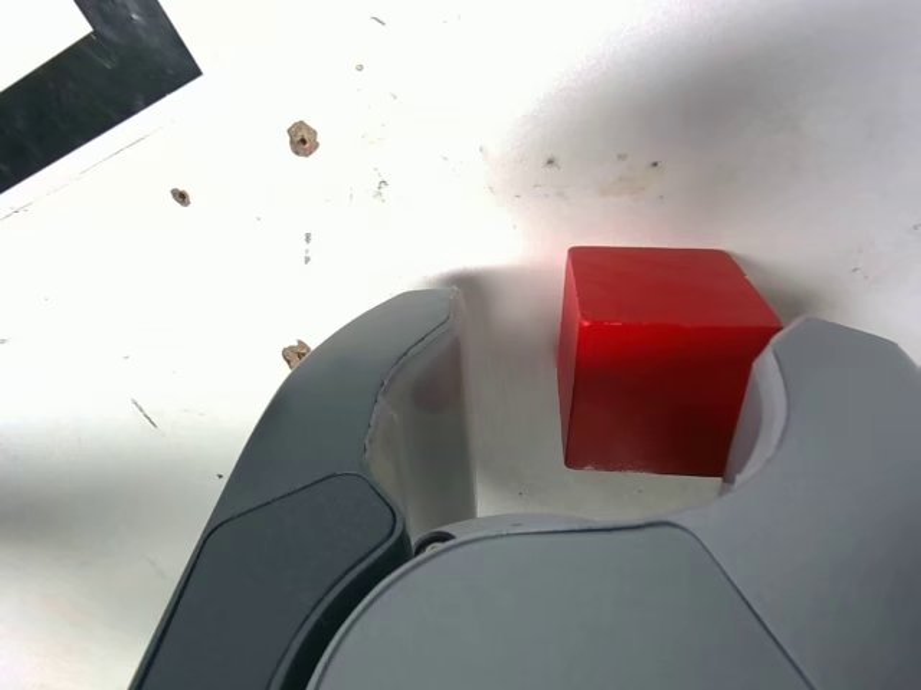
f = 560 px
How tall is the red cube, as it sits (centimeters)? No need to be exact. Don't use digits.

four centimetres

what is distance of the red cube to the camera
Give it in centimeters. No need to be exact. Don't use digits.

eleven centimetres

